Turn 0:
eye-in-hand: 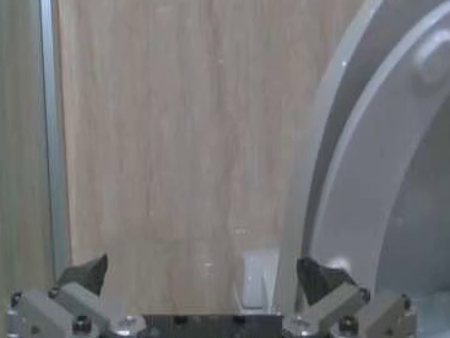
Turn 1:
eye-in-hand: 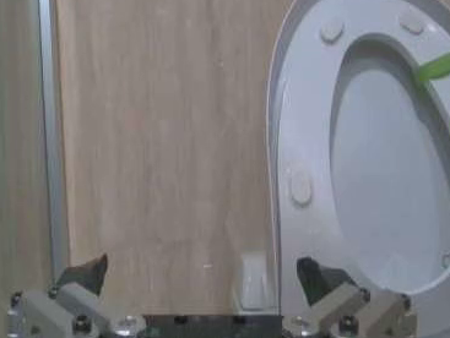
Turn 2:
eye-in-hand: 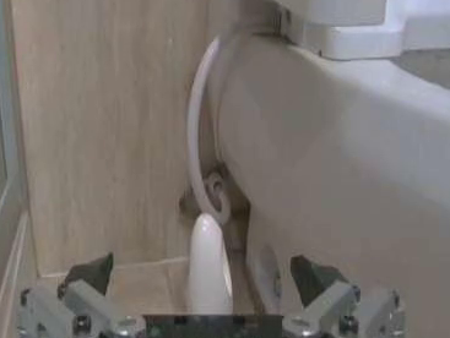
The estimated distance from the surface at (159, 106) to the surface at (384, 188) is 44.9cm.
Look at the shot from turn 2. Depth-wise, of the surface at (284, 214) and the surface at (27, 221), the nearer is the surface at (284, 214).
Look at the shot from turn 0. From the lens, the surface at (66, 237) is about 81.5cm away.
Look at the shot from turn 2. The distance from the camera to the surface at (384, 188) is 35.6cm.
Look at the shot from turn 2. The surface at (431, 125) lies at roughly 31.9cm from the camera.
